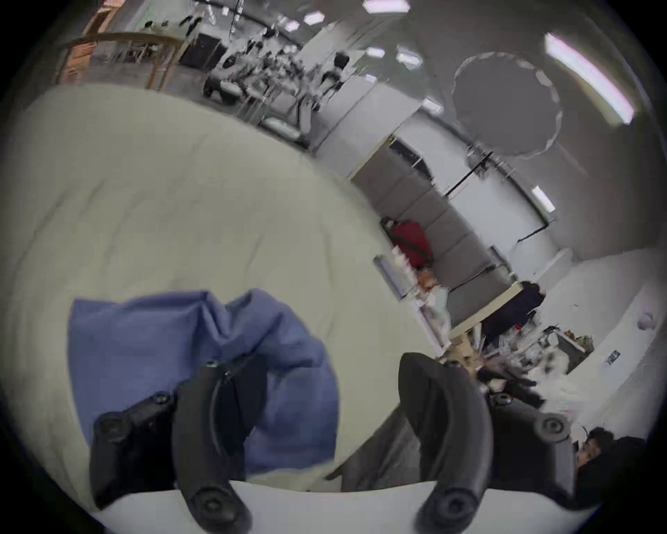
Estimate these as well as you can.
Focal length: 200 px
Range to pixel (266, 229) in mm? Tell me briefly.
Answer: Somewhere near 348 millimetres.
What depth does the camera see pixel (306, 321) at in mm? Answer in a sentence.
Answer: It's roughly 281 millimetres from the lens.
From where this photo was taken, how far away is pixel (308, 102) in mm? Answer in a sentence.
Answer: The depth is 1843 millimetres.
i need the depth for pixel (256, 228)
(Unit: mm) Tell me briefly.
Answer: Roughly 330 millimetres from the viewpoint.
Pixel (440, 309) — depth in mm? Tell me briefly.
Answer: Maybe 753 millimetres.
